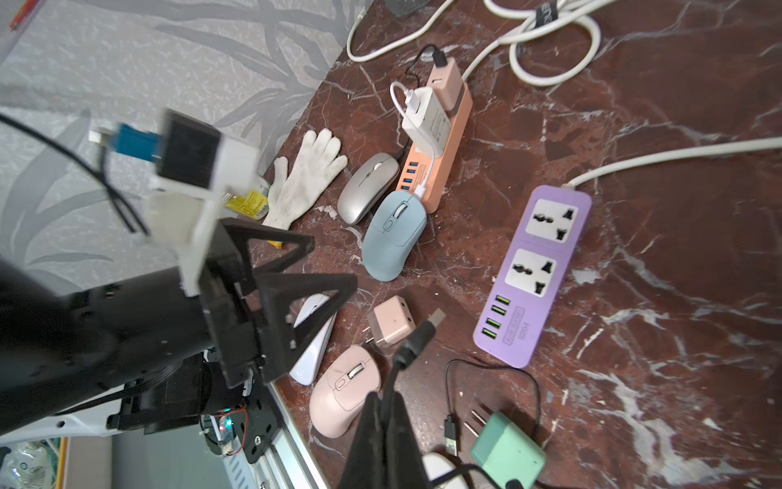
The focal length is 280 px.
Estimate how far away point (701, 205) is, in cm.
23.1
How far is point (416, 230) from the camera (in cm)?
31.2
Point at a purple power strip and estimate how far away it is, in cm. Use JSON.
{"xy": [533, 270], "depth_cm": 25.1}
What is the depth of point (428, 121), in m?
0.295
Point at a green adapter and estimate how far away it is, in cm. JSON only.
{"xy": [506, 452], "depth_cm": 22.5}
